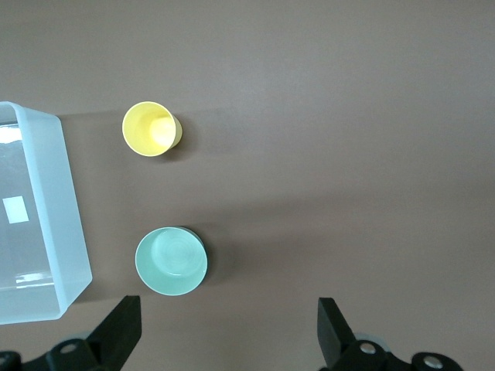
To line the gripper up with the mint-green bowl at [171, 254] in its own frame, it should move 13.1 cm left and 8.8 cm down.
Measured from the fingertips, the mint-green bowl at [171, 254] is 39.8 cm away.
